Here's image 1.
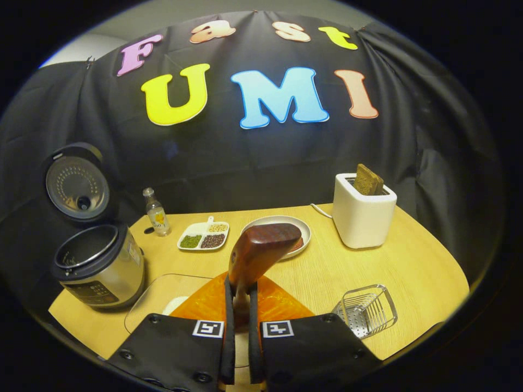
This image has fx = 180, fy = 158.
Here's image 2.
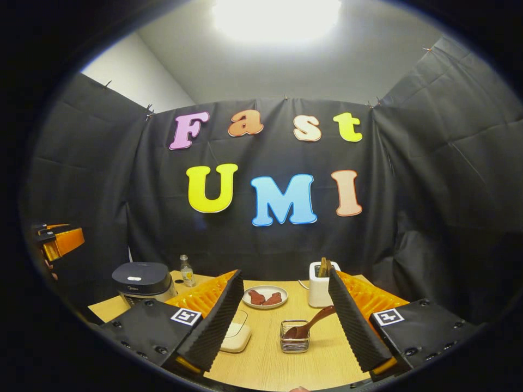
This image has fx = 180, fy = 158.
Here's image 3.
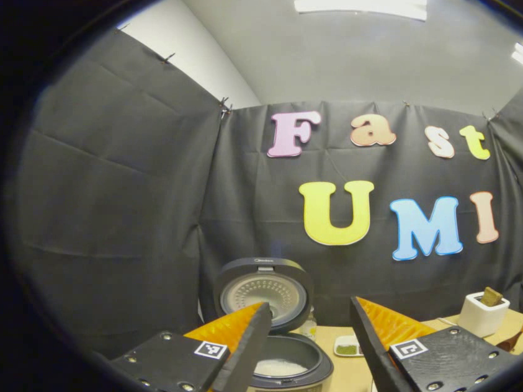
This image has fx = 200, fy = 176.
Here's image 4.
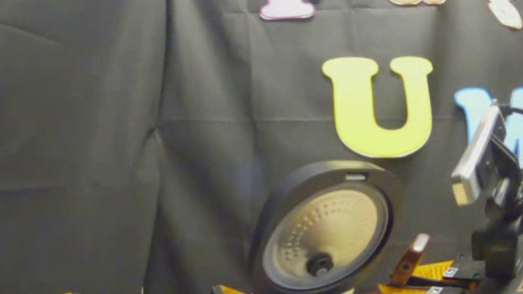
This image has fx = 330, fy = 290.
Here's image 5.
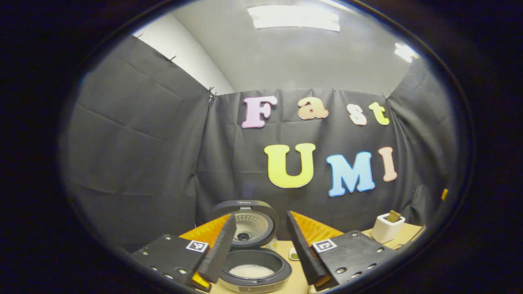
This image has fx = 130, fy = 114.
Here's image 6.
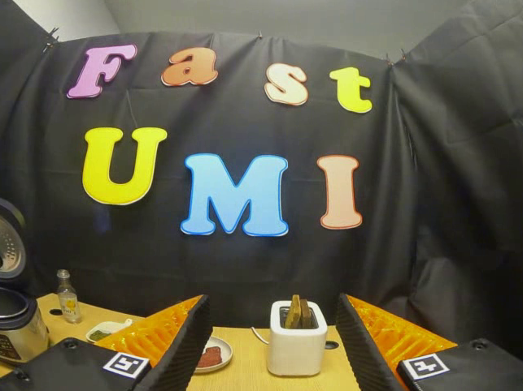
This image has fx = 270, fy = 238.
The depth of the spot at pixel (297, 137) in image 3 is 1.037 metres.
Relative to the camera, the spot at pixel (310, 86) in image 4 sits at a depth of 0.900 metres.
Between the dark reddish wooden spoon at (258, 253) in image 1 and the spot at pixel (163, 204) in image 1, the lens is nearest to the dark reddish wooden spoon at (258, 253) in image 1.
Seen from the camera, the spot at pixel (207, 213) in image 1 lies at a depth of 0.739 metres.
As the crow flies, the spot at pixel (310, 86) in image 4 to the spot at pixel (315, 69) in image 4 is 0.065 metres.
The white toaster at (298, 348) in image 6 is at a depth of 0.440 metres.
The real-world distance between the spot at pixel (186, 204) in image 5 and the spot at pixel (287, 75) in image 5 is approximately 2.653 metres.
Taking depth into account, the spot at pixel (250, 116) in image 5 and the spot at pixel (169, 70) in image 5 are 0.839 metres apart.
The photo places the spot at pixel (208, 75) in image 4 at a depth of 0.957 metres.
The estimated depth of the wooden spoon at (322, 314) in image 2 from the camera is 0.286 metres.
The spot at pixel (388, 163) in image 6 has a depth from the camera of 0.961 metres.
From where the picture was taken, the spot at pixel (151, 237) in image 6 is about 0.833 metres away.
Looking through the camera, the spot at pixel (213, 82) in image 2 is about 1.935 metres away.
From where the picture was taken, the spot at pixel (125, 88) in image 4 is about 0.851 metres away.
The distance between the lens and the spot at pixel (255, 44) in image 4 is 0.948 metres.
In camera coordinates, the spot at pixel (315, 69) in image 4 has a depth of 0.904 metres.
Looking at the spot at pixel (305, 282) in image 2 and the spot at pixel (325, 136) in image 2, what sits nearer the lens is the spot at pixel (305, 282) in image 2.
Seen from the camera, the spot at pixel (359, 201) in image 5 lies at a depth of 0.585 metres.
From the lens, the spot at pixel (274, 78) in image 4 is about 0.921 metres away.
